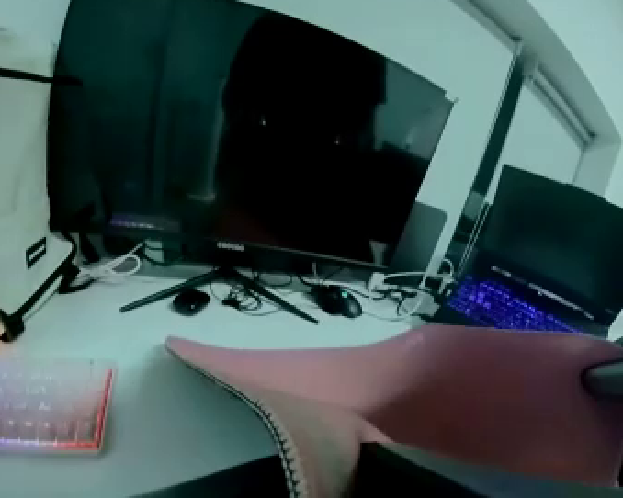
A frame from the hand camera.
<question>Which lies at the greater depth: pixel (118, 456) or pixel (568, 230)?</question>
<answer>Pixel (568, 230).</answer>
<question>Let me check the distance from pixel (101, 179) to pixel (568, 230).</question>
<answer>About 0.833 m.</answer>
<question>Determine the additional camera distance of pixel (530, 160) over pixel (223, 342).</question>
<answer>About 0.686 m.</answer>
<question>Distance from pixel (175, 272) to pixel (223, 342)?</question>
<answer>About 0.235 m.</answer>
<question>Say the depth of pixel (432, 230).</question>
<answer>About 0.723 m.</answer>
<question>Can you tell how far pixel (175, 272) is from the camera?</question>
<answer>About 0.552 m.</answer>
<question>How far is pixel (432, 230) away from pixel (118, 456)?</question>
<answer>About 0.779 m.</answer>
